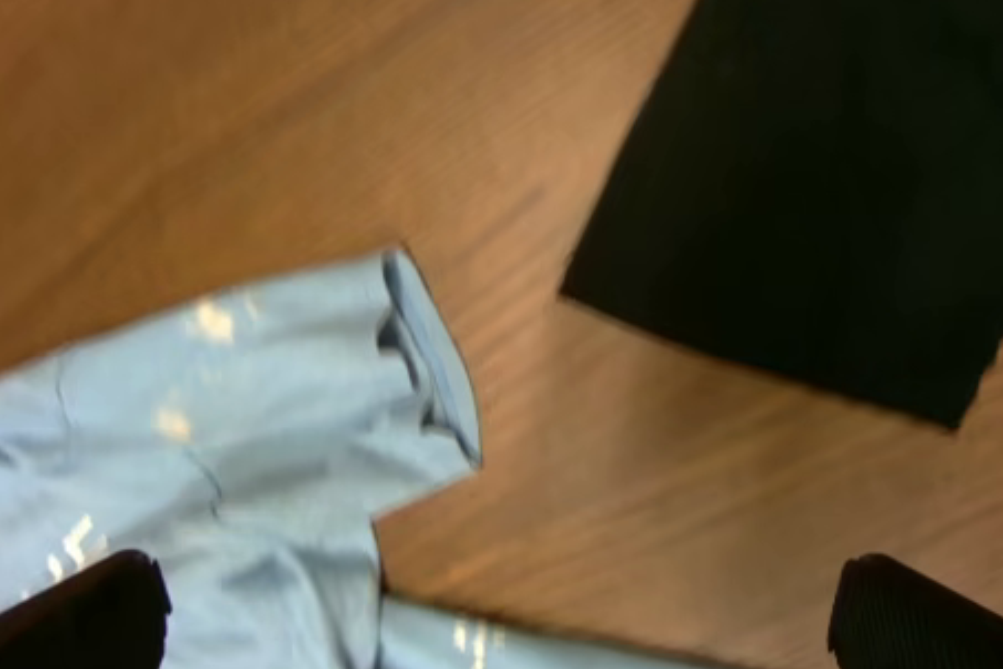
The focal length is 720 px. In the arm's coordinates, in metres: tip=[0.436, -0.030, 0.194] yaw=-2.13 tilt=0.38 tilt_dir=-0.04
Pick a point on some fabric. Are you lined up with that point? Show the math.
Fabric: at (211, 439)
Going straight down, the gripper lands at: (597, 366)
Gap right in the image ≈ -0.173 m
Gap up in the image ≈ -0.041 m
Image right, in the arm's axes = (cos(yaw), sin(yaw)) = (cos(-2.13), sin(-2.13)) = (-0.531, -0.848)
Image up, in the arm's axes = (-sin(yaw), cos(yaw)) = (0.848, -0.531)
Move = gap right · image right + gap up · image up = -0.173 · (-0.531, -0.848) + (-0.041) · (0.848, -0.531) = (0.057, 0.168) m
Goal = tip + move = (0.436, -0.030) + (0.057, 0.168) = (0.493, 0.138) m
Length of the move = √(0.057² + 0.168²) = 0.177 m
Lined up (within 0.02 m)? 0.177 ≥ 0.02, so no
